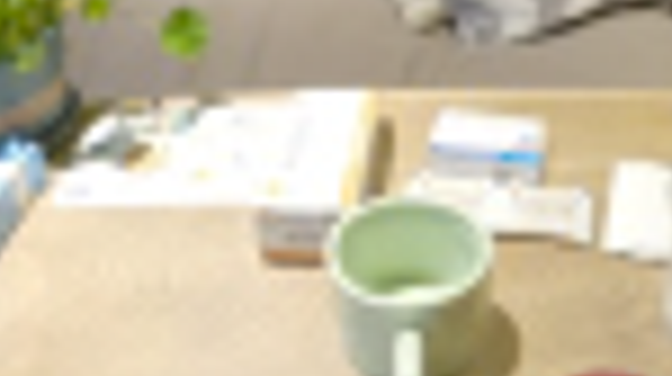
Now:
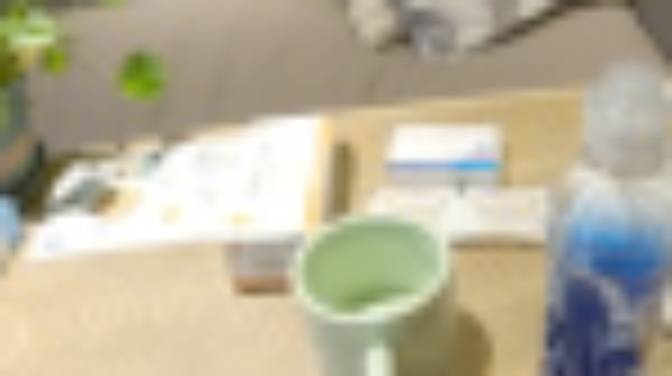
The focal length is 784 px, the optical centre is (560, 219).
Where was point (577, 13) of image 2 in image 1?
[624, 16]
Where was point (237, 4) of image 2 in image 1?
out of view
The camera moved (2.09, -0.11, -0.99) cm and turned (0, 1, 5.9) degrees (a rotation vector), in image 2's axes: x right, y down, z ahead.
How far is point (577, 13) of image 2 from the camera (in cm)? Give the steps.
Match in image 1: (624, 16)
Lens distortion: small
Corrected for the turn = (624, 16) rotated by (0, -1, -5.9) degrees = (589, 11)
Parallax in x = 589 − 577 = 12 px
Pixels from centre = 589 − 560 = 29 px
Depth = (focal length × move right − pixels from centre × move ahead) / parallax = (784 × 2.09 − 29 × (-0.99)) / 12 = (1638.56 − (-28.71)) / 12 = 1667.27 / 12 = 138.9 cm
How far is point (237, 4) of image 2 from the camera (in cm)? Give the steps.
Match in image 1: out of view, so can't triangulate
Estimated depth ≈ 144.6 cm
